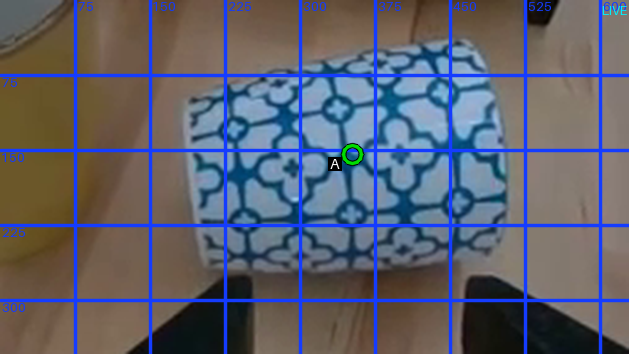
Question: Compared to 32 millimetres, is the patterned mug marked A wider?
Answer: yes

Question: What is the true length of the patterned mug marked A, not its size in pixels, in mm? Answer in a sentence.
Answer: The longest measurement of the patterned mug marked A is around 107 millimetres.

